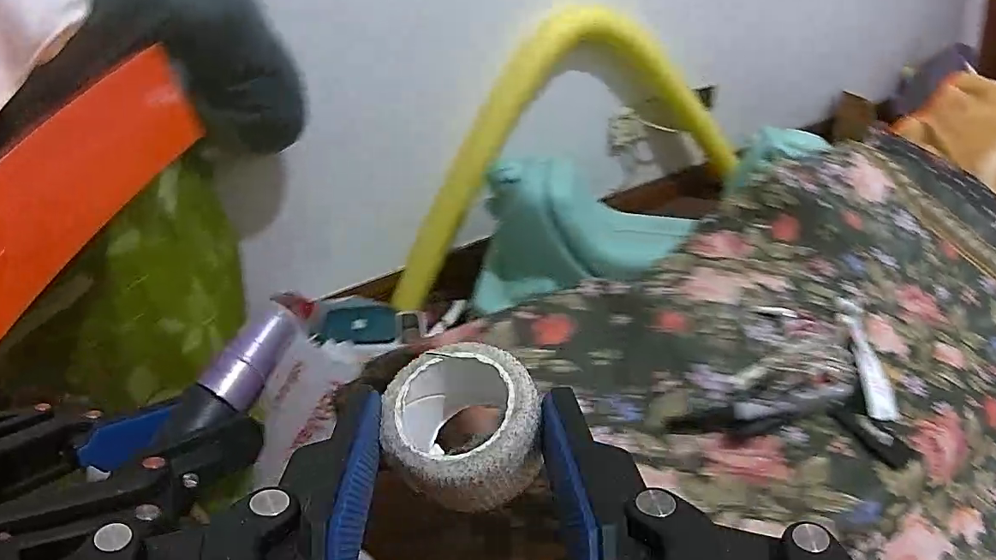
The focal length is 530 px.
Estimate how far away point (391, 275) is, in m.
1.073
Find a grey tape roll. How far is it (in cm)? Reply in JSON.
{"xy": [468, 373], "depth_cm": 12.3}
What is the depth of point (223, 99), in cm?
58.9
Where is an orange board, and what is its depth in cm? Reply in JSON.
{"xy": [1, 238], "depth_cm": 24.7}
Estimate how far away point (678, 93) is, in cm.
96.9
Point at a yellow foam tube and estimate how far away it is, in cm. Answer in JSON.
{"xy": [572, 26], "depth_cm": 82.9}
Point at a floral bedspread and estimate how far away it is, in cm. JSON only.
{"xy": [829, 230], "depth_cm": 38.7}
